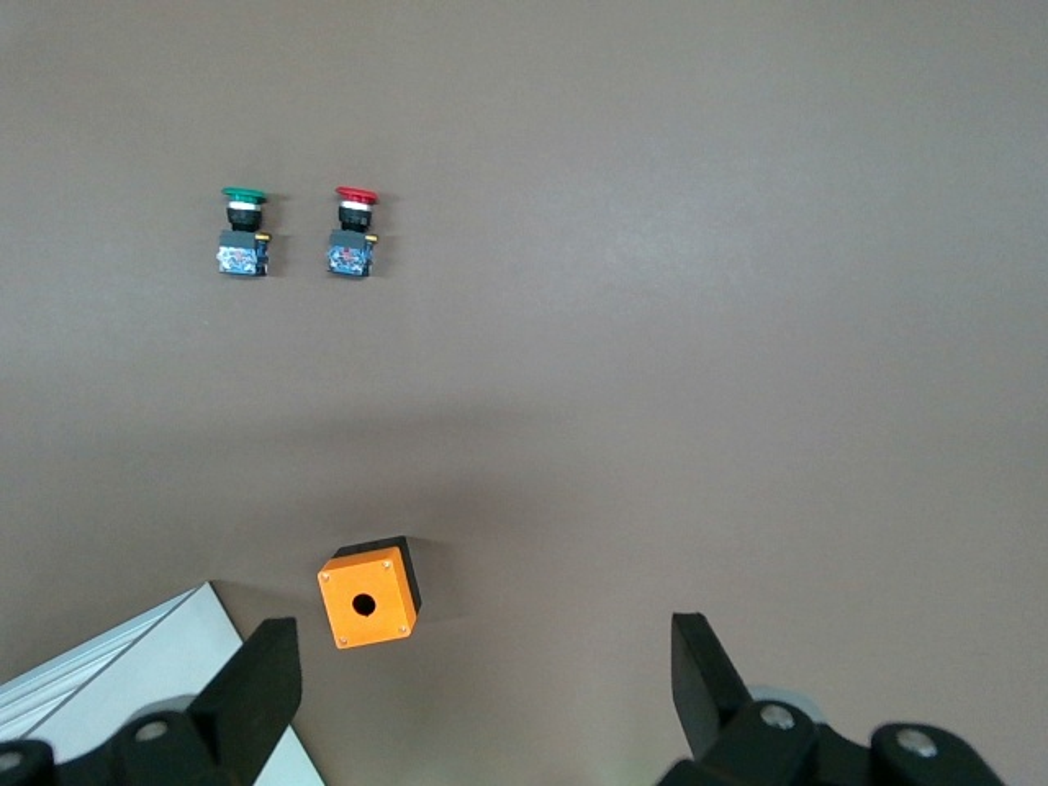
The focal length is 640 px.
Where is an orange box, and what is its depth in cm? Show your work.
Pixel: (369, 588)
Edges: (324, 603), (416, 583)
Apparent size = sqrt((416 - 324)^2 + (603 - 583)^2) = 94 px
True size ≈ 8.7 cm
Distance = focal length * true size / apparent size = 640 * 8.7 / 94 = 59.2 cm
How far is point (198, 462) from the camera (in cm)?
63.3
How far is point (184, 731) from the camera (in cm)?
10.4
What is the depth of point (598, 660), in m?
0.657
